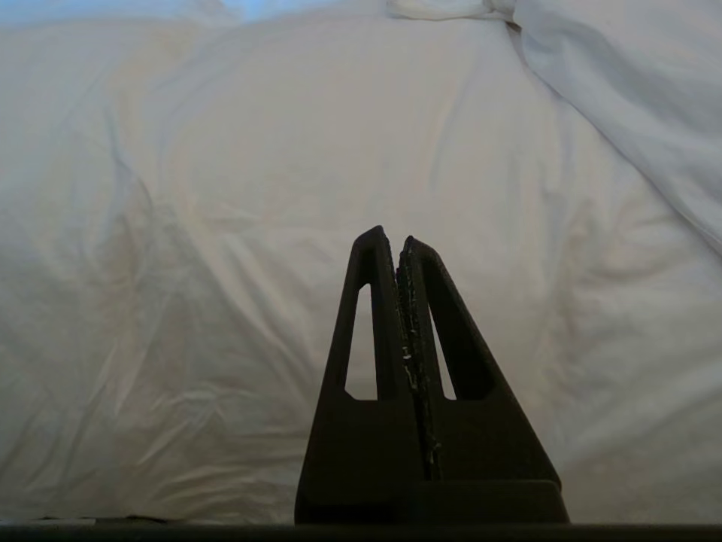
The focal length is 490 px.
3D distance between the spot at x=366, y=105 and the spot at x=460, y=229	13 cm.
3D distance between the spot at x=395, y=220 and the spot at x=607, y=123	16 cm.
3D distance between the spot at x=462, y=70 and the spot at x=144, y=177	26 cm.
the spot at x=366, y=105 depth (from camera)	38 cm.
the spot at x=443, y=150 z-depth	35 cm.
